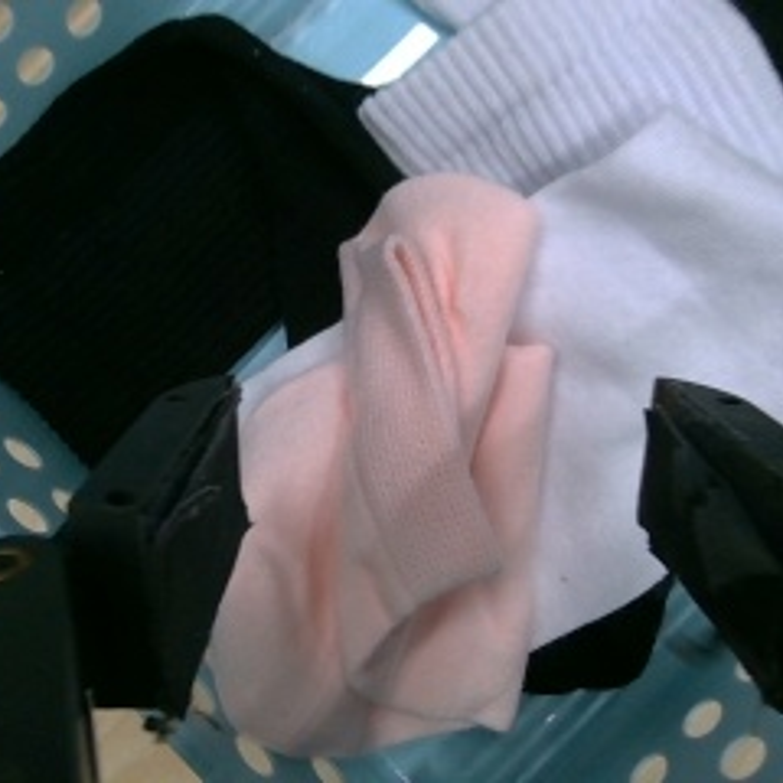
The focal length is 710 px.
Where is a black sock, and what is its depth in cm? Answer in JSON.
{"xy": [132, 230], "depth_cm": 16.3}
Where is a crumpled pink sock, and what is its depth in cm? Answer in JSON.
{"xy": [425, 491], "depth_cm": 12.6}
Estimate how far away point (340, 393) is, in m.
0.143
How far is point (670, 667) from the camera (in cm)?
15.5
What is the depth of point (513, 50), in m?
0.141
